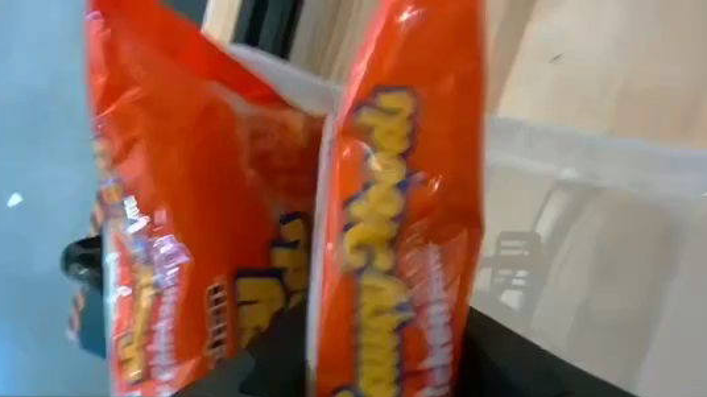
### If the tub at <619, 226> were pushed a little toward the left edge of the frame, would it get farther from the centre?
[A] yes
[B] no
B

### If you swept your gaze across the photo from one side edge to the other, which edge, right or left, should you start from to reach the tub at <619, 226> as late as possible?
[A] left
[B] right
A

